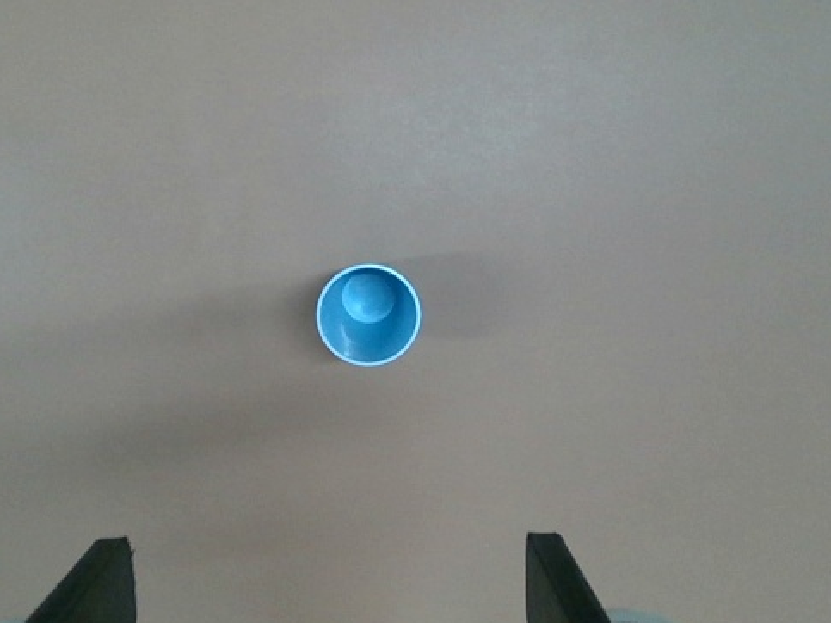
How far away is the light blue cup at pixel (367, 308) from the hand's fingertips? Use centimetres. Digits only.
44.3
